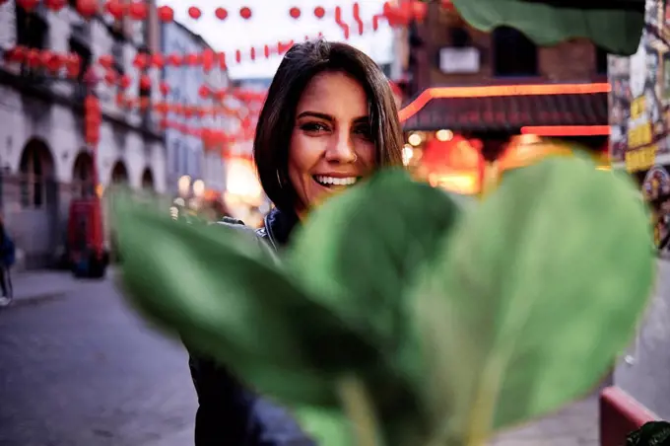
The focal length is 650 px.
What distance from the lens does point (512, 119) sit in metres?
6.69

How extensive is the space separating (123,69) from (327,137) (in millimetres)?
13340

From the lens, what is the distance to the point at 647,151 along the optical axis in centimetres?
177

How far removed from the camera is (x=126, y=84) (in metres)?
9.46

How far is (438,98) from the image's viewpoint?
23.6 ft

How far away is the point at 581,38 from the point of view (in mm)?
673

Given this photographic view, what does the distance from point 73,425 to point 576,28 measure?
10.2 feet

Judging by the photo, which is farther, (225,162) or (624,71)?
(225,162)

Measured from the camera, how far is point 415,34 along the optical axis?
360 inches

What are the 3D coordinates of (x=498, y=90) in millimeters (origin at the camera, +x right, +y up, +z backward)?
(1839, 1495, -7316)

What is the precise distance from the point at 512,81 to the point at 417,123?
148 cm

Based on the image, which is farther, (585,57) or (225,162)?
(225,162)

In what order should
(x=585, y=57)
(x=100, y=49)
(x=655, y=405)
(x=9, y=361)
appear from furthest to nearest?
(x=100, y=49), (x=585, y=57), (x=9, y=361), (x=655, y=405)

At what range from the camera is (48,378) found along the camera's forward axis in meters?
3.93

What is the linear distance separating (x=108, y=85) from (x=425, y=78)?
18.2 feet

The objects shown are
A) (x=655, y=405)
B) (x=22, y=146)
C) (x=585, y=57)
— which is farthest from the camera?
(x=22, y=146)

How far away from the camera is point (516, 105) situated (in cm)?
711

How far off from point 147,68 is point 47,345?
29.5 ft

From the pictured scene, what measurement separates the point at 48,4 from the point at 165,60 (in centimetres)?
267

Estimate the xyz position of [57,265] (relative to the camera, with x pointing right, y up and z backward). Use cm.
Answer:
(-463, -71, -1082)

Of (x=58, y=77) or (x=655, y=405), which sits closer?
(x=655, y=405)

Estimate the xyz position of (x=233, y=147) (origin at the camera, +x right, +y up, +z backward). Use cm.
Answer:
(-249, 184, -1587)

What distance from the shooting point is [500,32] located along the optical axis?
7961mm
